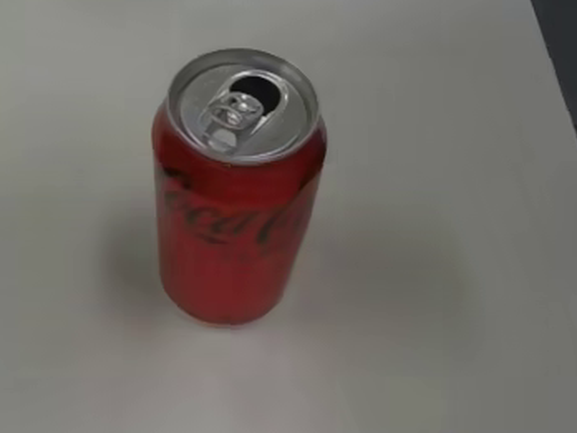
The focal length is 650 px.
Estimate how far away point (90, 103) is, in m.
0.393
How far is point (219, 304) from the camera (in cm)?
29.5
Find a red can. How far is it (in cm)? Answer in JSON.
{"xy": [237, 161], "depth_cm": 22.0}
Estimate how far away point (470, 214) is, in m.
0.357
